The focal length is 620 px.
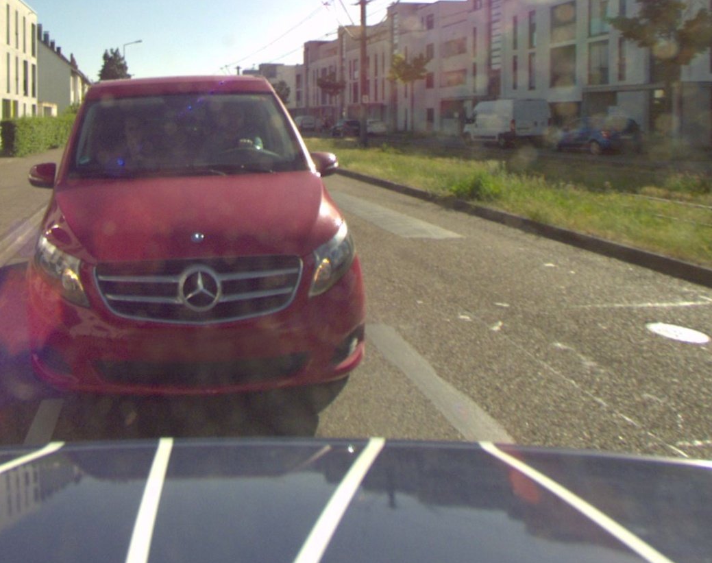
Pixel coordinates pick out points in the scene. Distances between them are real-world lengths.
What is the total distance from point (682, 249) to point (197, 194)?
550cm

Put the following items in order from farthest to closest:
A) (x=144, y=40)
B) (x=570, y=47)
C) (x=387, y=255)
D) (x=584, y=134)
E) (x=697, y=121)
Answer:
(x=144, y=40)
(x=570, y=47)
(x=697, y=121)
(x=584, y=134)
(x=387, y=255)

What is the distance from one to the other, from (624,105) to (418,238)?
33785 millimetres

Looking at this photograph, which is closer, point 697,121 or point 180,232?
point 180,232

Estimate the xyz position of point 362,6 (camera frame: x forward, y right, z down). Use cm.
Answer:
(2913, 42, -1288)

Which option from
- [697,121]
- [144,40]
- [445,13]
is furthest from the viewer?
[445,13]

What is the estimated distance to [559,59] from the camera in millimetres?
43388

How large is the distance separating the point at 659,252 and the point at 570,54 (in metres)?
40.2

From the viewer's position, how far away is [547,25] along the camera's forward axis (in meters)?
43.2

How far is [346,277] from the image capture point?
3.81 m

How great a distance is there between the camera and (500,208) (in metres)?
10.5

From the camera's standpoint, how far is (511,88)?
4800 cm

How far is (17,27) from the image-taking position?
103 ft

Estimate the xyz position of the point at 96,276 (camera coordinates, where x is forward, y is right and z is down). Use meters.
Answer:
(3.01, -1.30, 0.02)

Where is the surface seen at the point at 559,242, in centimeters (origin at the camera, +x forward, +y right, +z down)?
(837, 219, -54)

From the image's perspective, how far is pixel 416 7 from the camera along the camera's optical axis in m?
63.3

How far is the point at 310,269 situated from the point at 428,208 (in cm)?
806

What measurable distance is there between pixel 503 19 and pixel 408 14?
18.4 m

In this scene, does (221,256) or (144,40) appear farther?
(144,40)

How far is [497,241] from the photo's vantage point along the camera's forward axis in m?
8.73

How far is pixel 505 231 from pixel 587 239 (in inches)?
46.6

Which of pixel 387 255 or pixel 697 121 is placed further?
pixel 697 121

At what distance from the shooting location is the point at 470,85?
53.0 m
